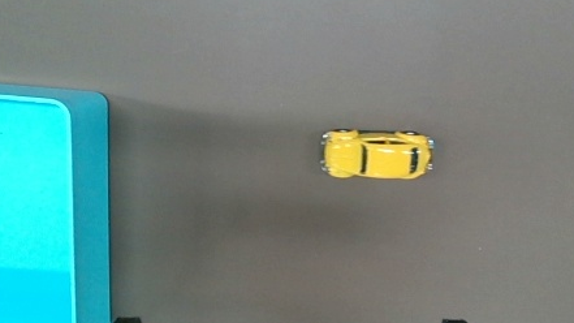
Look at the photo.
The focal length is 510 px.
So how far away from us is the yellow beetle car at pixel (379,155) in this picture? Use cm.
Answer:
45.5 cm.
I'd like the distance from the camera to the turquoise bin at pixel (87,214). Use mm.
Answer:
459 mm.
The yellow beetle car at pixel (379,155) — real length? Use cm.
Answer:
10.4 cm.
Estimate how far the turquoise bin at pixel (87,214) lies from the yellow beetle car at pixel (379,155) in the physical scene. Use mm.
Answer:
271 mm.
